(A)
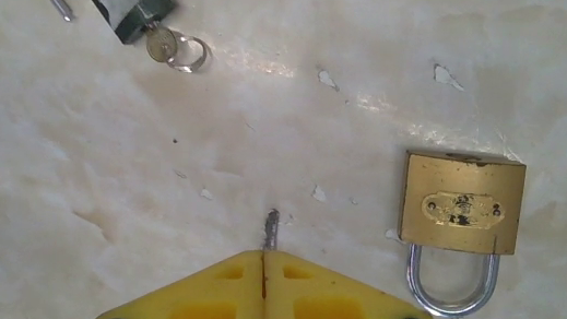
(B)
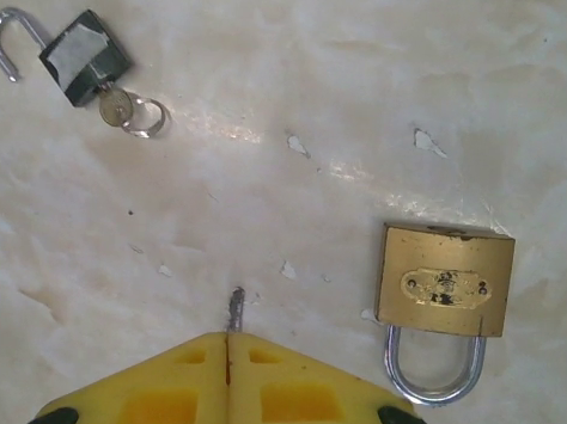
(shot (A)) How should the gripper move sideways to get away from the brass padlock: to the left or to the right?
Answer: left
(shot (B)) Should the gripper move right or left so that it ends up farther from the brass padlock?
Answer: left
